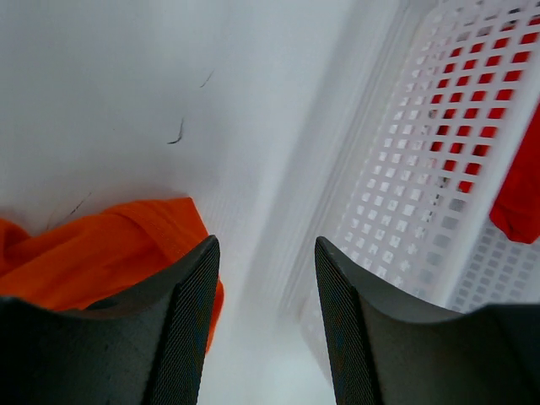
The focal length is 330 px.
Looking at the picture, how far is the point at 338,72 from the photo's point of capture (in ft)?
0.724

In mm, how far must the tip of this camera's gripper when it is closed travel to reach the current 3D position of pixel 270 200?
71

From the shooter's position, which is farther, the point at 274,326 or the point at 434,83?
the point at 274,326

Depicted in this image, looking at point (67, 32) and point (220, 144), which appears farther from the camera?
point (220, 144)

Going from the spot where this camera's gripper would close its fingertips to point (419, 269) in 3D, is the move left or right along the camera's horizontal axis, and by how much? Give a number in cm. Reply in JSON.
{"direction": "right", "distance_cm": 8.5}

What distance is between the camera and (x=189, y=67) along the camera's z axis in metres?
0.162

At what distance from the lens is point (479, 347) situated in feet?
0.120

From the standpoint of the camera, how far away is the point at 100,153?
0.150 metres

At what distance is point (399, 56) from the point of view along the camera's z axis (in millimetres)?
251

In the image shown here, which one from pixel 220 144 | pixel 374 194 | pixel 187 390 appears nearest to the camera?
pixel 187 390

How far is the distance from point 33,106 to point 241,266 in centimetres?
14.2

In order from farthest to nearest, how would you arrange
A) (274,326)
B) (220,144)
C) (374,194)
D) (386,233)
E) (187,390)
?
1. (274,326)
2. (374,194)
3. (386,233)
4. (220,144)
5. (187,390)

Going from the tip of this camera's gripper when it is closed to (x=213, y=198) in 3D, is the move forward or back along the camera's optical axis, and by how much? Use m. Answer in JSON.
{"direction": "forward", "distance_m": 0.043}

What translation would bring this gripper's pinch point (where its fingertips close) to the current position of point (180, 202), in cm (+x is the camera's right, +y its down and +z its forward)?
(-4.4, -1.8, 1.9)

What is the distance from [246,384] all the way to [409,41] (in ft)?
0.968

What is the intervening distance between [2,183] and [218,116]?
0.101 meters

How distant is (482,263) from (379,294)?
1.145 feet

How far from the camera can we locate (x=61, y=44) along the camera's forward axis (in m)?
0.130

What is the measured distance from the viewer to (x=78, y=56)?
13.5cm

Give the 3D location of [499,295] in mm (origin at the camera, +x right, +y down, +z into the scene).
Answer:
(246, 101, 353)

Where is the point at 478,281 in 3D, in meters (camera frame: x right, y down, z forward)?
(0.230, 0.088, 0.363)

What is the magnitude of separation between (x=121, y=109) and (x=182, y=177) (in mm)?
45

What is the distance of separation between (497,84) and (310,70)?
10.3cm

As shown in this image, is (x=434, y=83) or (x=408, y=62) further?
(x=408, y=62)

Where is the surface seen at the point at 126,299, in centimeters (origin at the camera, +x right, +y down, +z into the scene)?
(-3.4, 2.3, 7.8)

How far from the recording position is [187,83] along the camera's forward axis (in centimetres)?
16.4

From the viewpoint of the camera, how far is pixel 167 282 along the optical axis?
0.296ft
